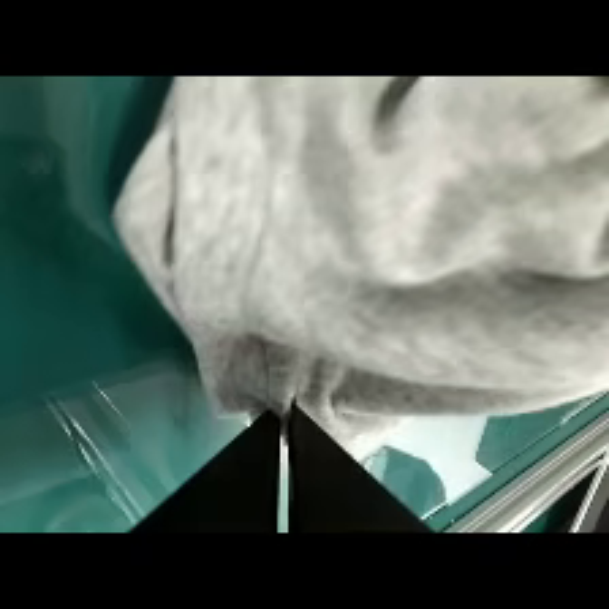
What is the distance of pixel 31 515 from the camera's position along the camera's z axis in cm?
15.6

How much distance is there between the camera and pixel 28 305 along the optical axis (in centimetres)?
13.1

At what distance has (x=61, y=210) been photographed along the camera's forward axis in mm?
125

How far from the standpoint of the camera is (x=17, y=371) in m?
0.136

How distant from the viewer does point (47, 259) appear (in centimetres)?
12.8

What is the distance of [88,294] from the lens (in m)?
0.137

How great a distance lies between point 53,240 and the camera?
0.127 meters

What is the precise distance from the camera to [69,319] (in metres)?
0.138

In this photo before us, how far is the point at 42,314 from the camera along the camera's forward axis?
13.3 centimetres
